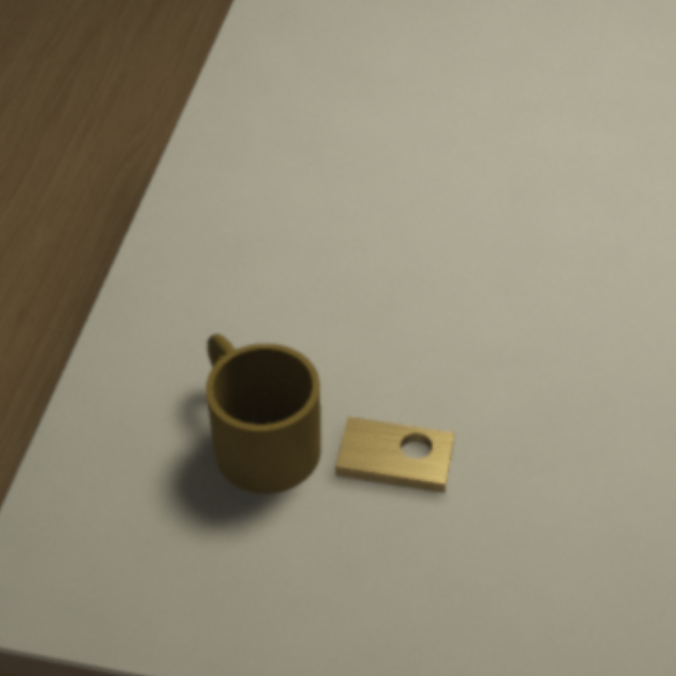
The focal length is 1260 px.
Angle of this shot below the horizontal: 48 degrees
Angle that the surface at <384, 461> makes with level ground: 0 degrees
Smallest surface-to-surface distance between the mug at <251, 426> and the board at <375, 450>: 1.2cm
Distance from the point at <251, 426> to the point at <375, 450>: 9.7cm
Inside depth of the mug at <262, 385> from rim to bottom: 6.3cm
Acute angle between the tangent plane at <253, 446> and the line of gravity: 0 degrees
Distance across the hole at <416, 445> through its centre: 2.1cm
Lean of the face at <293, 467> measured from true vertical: 1 degree
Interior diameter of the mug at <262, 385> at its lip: 6.2cm
